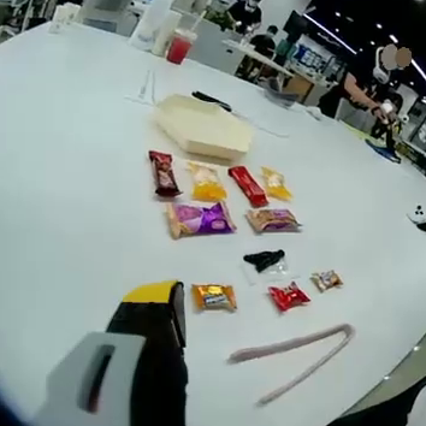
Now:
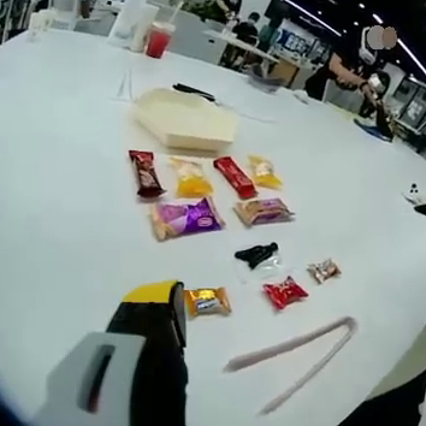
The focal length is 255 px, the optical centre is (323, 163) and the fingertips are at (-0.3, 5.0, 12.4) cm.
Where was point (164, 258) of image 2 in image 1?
[177, 255]
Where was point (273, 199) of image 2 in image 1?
[283, 209]
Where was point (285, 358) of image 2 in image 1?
[284, 356]
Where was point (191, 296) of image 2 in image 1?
[200, 291]
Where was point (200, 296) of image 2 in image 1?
[209, 291]
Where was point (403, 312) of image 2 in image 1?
[400, 324]
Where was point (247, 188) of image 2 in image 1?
[259, 197]
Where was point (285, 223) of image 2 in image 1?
[293, 233]
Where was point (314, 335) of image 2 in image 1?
[313, 337]
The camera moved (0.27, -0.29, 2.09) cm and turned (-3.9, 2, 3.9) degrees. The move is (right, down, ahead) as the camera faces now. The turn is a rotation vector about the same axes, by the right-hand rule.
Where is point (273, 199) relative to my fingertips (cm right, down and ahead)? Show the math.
Same point in image 1: (283, 209)
Lens distortion: small
Corrected for the turn = (283, 209) rotated by (3.9, -2, -3.9) degrees = (277, 194)
Disparity in y = 194 − 199 = -5 px, too small to triangulate
Depth by eye ≈ 35.6 cm
Right of the camera = (x − centre x) × depth ÷ focal length = (273 − 323) × 35.6 ÷ 255 = -7.0 cm
Down from the camera = (y − centre y) × depth ÷ focal length = (199 − 163) × 35.6 ÷ 255 = 5.0 cm
From the fingertips = (right, down, depth) − fingertips = (-7.0, 5.0, 35.6) − (-0.3, 5.0, 12.4) = (-6.7, 0.0, 23.2) cm
Would closing now pinch that exact spot? no
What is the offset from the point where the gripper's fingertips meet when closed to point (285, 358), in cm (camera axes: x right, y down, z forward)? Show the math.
Same point in image 1: (284, 356)
Lens distortion: large, but it has little effect on this depth
Corrected for the turn = (284, 356) rotated by (3.9, -2, -3.9) degrees = (289, 333)
Disparity in y = 333 − 358 = -25 px
Pixels from centre = 333 − 163 = 170 px
Depth = (focal length × move down − pixels from centre × move ahead) ÷ disparity = (255 × (-0.29) − 170 × 2.09) ÷ (-25) = (-73.95 − 355.3) ÷ (-25) = -429.25 ÷ (-25) = 17.2 cm
Right of the camera ≈ -3.3 cm
Down from the camera ≈ 16.9 cm
From the fingertips = (right, down, depth) − fingertips = (-3.3, 16.9, 17.2) − (-0.3, 5.0, 12.4) = (-3.0, 11.9, 4.8) cm
Would closing now pinch that exact spot? no
